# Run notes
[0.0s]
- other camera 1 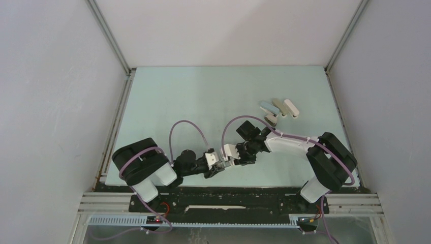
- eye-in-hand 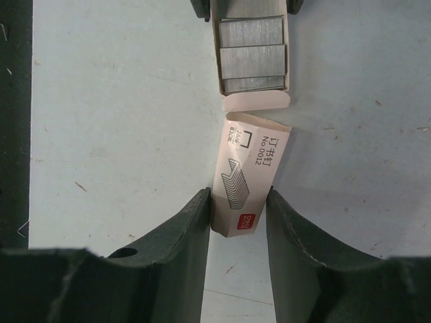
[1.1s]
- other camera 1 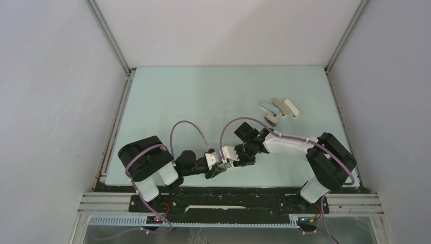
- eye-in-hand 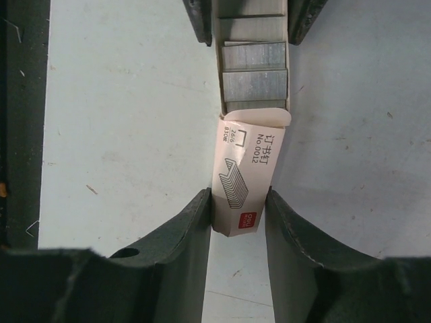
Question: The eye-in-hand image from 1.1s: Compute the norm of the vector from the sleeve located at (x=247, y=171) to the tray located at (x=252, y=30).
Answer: Somewhere around 58 mm.

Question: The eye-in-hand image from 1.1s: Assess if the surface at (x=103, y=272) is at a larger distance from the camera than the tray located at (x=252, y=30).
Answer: No.

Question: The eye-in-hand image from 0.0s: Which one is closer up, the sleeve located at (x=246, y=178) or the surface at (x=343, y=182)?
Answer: The sleeve located at (x=246, y=178) is nearer.

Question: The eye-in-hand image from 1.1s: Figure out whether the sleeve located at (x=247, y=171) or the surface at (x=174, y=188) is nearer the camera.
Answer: The sleeve located at (x=247, y=171) sits closer.

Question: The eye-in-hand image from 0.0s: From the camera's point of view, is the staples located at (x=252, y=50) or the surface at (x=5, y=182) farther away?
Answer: Farther: the surface at (x=5, y=182)

